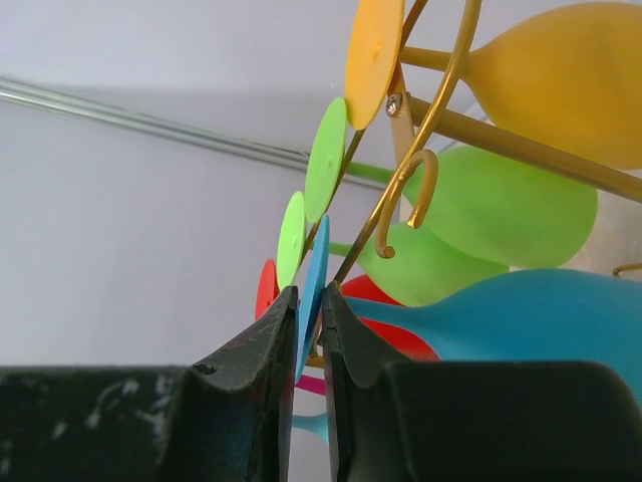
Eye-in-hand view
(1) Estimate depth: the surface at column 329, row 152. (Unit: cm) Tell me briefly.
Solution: It's roughly 24.1 cm from the lens.
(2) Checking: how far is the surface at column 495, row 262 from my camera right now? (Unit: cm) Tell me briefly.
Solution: 26.8 cm, roughly.
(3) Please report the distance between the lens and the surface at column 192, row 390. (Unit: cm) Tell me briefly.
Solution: Around 3.6 cm.
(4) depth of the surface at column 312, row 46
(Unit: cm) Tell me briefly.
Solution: About 60.1 cm from the camera.
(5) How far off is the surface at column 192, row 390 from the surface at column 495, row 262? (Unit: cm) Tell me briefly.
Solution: approx 26.6 cm
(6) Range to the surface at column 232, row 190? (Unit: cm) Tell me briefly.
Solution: It's about 87.5 cm away.
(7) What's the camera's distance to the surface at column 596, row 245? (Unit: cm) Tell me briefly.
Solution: The camera is 41.9 cm from the surface at column 596, row 245.
